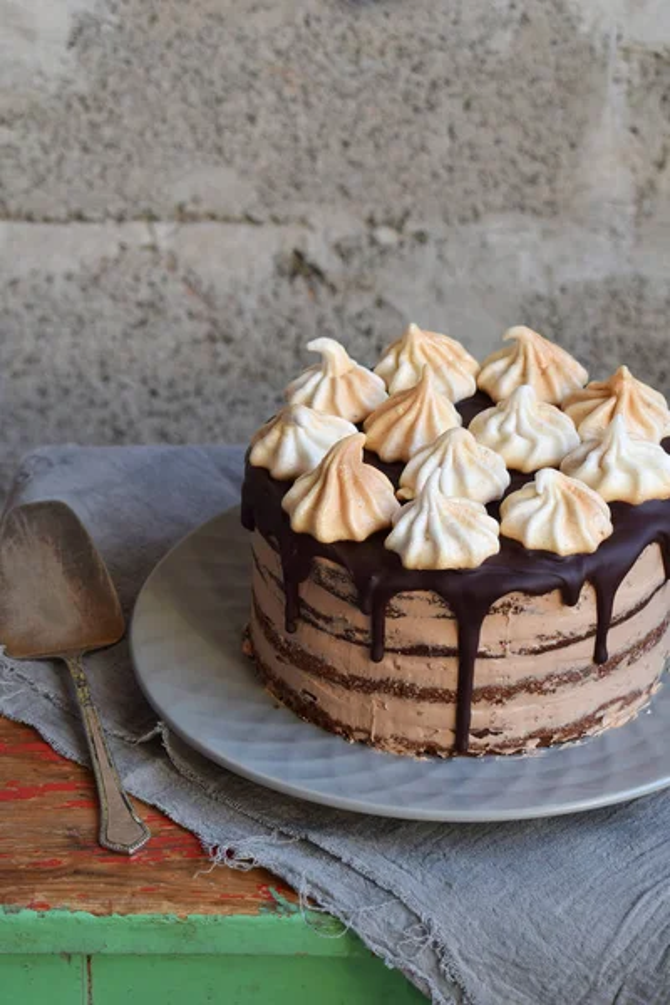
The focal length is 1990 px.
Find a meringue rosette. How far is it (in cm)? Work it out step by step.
Location: (342, 496)
Edges: (290, 520), (386, 476)
Span in pixels = sqrt((386 - 290)^2 + (520 - 476)^2) = 106 px
Real span: about 4.2 cm
Distance from the camera = focal length * real span / span in pixels = 1990 * 4.2 / 106 = 78.8 cm
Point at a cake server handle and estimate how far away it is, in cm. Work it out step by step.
Location: (106, 776)
Edges: (72, 657), (129, 853)
Span in pixels = sqrt((129 - 72)^2 + (853 - 657)^2) = 204 px
Real span: about 8.0 cm
Distance from the camera = focal length * real span / span in pixels = 1990 * 8.0 / 204 = 78.0 cm
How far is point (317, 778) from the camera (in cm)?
77.5
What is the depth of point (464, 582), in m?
0.763
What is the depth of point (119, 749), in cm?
82.1
